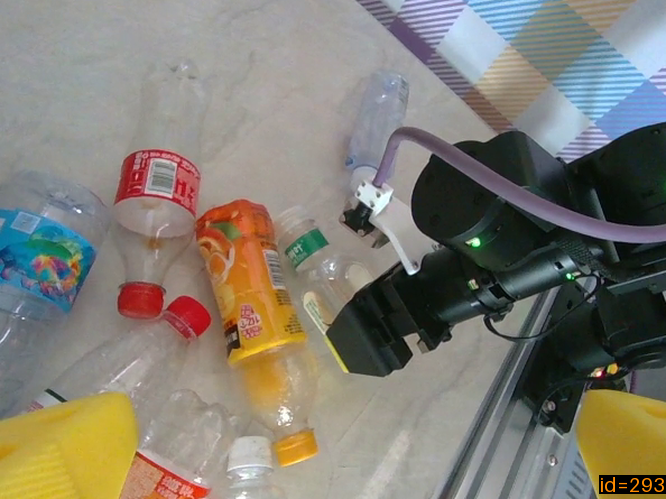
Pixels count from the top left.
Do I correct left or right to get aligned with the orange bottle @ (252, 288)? Left, that's it.
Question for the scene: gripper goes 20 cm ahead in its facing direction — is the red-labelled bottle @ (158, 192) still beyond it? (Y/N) Y
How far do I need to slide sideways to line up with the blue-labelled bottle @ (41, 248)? Roughly 19 cm left.
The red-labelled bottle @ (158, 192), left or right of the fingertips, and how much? Something like 15 cm left.
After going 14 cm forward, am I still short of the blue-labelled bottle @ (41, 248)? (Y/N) Y
